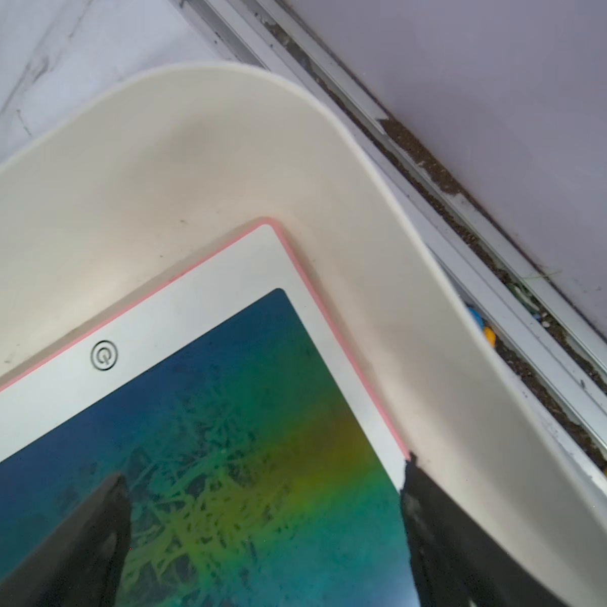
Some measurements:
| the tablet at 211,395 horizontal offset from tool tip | 23 millimetres left. |
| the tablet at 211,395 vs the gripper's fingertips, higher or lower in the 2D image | Higher. |
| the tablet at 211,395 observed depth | 150 millimetres. |
